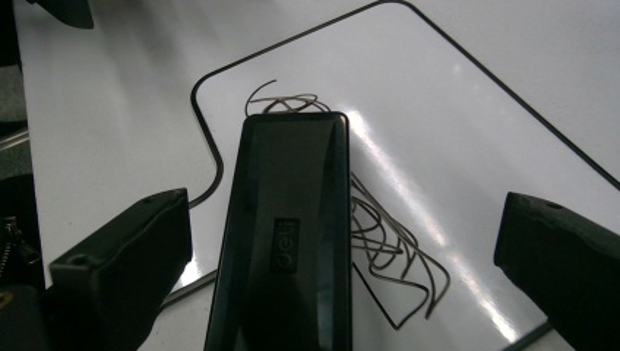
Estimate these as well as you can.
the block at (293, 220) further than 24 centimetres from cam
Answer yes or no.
No
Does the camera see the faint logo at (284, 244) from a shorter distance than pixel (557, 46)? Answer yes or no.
Yes
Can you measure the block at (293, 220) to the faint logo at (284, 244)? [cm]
Roughly 1.0 centimetres
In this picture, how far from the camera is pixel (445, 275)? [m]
Roughly 0.135 metres
